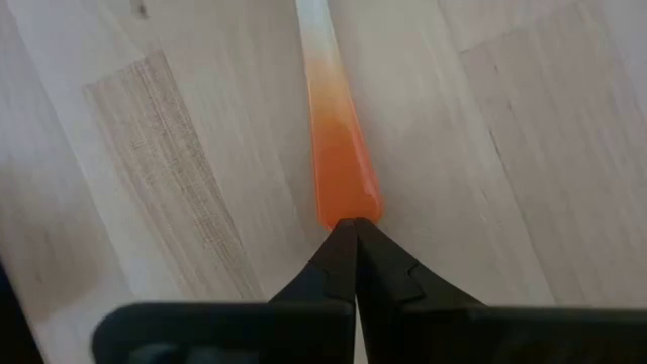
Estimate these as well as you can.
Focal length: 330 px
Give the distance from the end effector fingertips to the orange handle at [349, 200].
0.018 m.
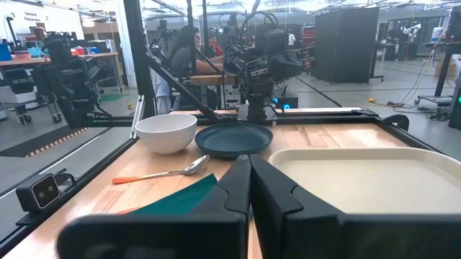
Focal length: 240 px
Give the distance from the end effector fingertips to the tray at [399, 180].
0.438 m.
